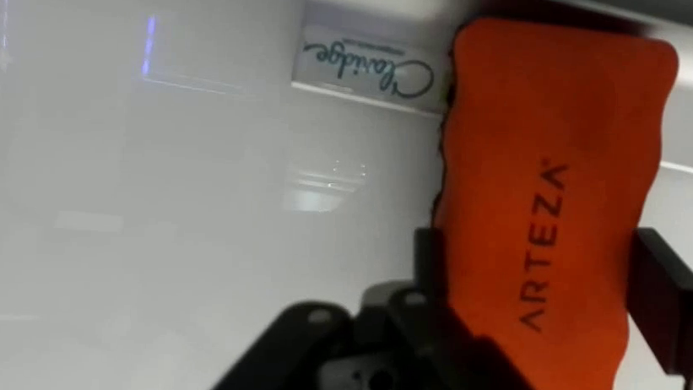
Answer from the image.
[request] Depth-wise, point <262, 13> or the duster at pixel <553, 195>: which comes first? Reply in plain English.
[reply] Checking point <262, 13> against the duster at pixel <553, 195>, the one with less depth is the duster at pixel <553, 195>.
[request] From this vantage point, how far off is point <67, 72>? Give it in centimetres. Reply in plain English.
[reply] From where the picture was taken, point <67, 72> is about 19.2 centimetres away.
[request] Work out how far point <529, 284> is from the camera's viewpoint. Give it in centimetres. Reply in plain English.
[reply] Looking through the camera, point <529, 284> is about 15.7 centimetres away.
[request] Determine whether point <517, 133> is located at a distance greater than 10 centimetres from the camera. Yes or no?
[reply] Yes
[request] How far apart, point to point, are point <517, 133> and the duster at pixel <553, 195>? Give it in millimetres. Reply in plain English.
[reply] Straight-line distance, point <517, 133> to the duster at pixel <553, 195>: 19 millimetres.
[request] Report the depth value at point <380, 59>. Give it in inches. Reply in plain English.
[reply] Point <380, 59> has a depth from the camera of 6.8 inches.
